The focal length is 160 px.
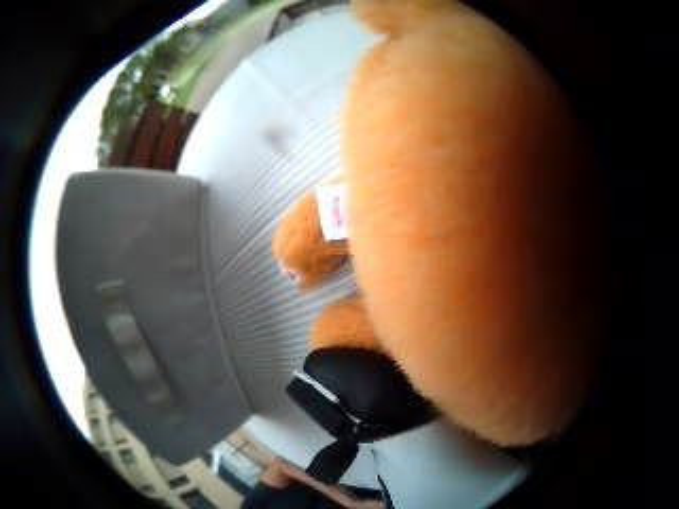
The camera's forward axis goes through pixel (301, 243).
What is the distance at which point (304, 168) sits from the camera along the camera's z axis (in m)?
0.100

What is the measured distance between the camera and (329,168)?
0.301 feet

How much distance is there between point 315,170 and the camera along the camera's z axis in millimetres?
96

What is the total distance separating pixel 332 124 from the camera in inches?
3.53

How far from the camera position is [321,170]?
0.309ft
